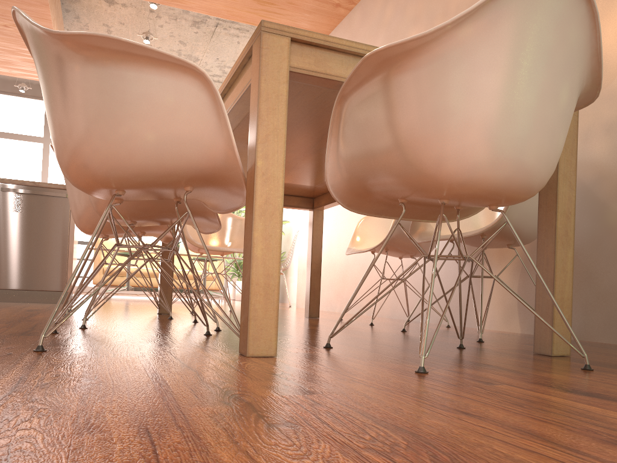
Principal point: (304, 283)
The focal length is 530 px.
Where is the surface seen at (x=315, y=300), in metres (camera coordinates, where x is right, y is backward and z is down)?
(0.07, -3.48, 0.11)

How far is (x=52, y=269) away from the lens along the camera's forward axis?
3.97 metres

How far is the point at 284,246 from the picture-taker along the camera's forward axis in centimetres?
860

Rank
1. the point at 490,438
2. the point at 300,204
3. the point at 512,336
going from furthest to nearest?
the point at 300,204 > the point at 512,336 > the point at 490,438

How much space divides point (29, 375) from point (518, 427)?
2.51ft

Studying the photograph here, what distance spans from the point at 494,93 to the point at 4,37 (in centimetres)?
584

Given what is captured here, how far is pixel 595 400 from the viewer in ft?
2.93

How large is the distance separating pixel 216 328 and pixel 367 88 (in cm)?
110

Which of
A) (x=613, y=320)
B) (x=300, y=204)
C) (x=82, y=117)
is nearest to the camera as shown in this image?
(x=82, y=117)

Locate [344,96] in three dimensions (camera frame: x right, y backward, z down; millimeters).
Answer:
(108, -1414, -495)

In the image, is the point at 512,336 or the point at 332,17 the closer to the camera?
the point at 512,336

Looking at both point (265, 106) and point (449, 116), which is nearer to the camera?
point (449, 116)

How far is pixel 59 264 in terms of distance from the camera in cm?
399

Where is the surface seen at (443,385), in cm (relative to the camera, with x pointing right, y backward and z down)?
(25, -97, 19)

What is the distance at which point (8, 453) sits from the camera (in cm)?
48

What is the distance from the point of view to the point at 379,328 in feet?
8.60

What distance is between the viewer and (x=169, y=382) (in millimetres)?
882

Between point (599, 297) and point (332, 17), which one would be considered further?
point (332, 17)

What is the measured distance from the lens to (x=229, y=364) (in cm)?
113

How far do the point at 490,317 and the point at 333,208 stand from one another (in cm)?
241

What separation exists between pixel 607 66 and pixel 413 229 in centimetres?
110

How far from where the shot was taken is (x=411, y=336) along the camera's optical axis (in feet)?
7.28

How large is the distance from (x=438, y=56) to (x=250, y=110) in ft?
1.52
